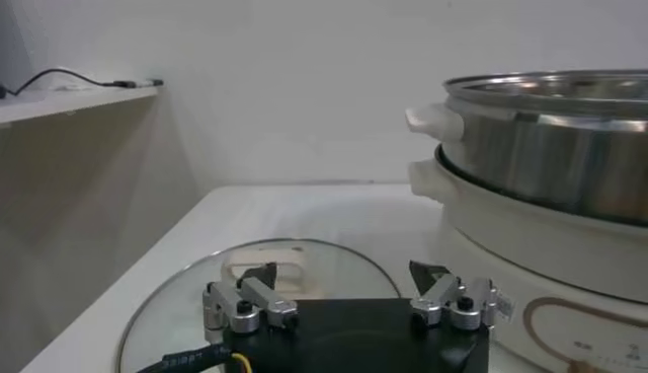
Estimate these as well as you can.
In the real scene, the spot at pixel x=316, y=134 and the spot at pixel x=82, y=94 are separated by 39.9 centimetres, point to point.
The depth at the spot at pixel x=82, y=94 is 52.6 centimetres.
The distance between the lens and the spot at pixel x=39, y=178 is 73.5 centimetres.
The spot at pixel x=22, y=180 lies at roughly 73.8 centimetres from the camera.
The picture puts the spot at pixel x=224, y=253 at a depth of 46.5 centimetres.
